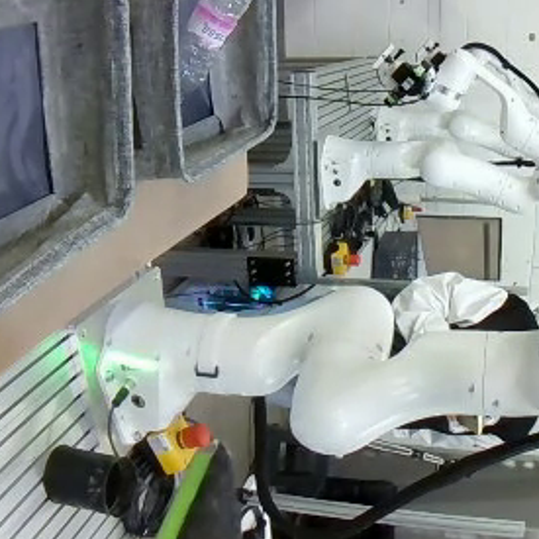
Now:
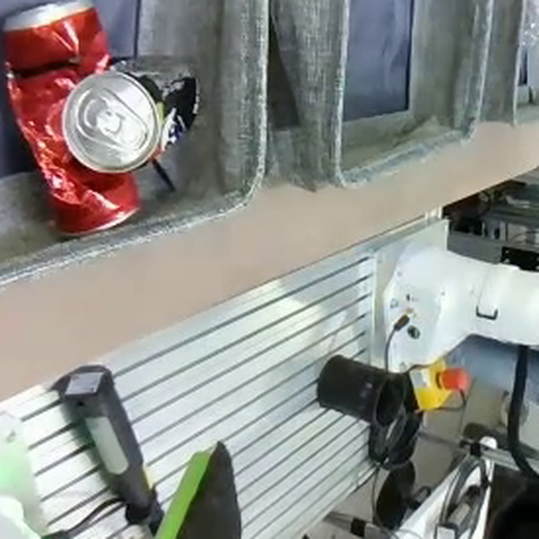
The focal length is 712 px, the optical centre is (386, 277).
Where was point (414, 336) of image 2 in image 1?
[139, 404]
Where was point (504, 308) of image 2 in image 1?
[224, 364]
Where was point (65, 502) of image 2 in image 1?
out of view
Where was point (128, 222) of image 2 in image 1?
out of view
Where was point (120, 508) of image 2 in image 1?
out of view
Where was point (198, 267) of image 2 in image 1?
out of view
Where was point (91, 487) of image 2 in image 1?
out of view
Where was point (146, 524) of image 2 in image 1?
out of view
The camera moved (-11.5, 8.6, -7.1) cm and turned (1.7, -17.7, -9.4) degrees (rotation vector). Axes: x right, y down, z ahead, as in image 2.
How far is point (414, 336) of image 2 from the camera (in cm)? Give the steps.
Match in image 1: (139, 404)
Lens distortion: too large to triangulate
Depth ≈ 110.3 cm
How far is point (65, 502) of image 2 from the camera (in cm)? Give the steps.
Match in image 1: out of view, so can't triangulate
Depth ≈ 60.4 cm
